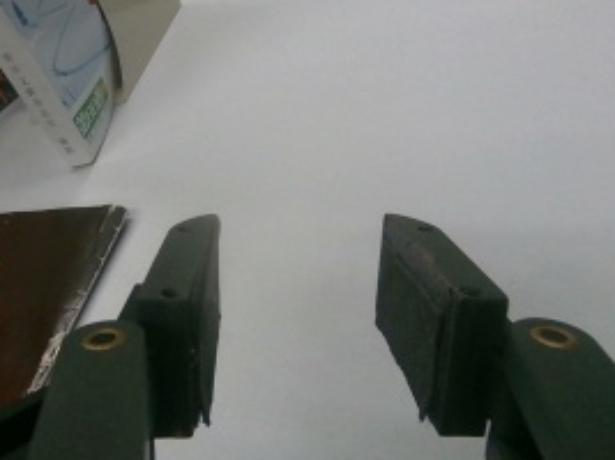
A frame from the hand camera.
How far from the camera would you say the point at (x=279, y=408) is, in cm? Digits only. 15
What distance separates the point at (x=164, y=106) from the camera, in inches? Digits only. 12
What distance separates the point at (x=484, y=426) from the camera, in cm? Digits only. 8
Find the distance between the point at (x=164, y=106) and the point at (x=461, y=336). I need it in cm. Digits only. 26
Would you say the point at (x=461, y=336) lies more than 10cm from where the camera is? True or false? false
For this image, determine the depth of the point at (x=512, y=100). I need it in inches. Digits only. 9
